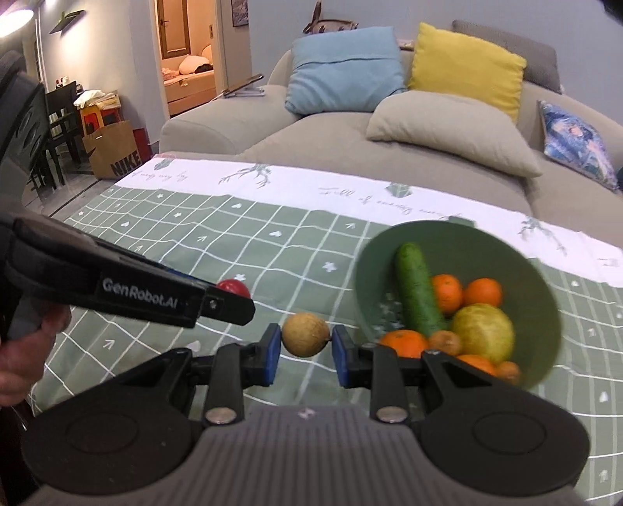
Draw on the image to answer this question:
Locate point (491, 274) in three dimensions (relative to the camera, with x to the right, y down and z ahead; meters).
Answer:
(0.196, 0.013, 0.266)

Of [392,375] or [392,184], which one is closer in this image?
[392,375]

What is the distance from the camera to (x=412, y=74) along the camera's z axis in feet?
2.840

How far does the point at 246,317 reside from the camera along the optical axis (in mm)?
163

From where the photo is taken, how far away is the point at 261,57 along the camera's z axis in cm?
128.7

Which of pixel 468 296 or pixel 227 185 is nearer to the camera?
pixel 468 296

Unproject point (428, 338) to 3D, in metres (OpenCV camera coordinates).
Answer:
(0.099, 0.063, 0.219)

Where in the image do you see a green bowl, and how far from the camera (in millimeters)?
[545, 295], 203 millimeters

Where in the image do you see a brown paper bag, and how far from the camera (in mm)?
(112, 151), 1521 mm

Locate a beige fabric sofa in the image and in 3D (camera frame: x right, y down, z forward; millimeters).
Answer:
(331,148), at (56, -272, 657)

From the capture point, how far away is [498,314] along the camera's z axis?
0.692 ft

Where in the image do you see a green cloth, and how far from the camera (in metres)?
(233, 242), 0.390 metres

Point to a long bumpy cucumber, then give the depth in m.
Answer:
(417, 292), 0.245 m

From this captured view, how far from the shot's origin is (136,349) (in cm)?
26.1

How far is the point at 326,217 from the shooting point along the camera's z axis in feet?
1.420

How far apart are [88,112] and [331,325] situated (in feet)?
8.026

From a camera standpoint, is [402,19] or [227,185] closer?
[227,185]

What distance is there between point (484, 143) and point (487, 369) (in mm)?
576

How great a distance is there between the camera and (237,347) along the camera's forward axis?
96 mm

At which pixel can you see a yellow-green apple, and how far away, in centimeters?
(483, 331), 20.2 centimeters

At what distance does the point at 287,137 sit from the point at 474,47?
2.611ft

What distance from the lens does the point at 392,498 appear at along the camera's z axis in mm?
33

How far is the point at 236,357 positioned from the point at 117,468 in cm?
5.6
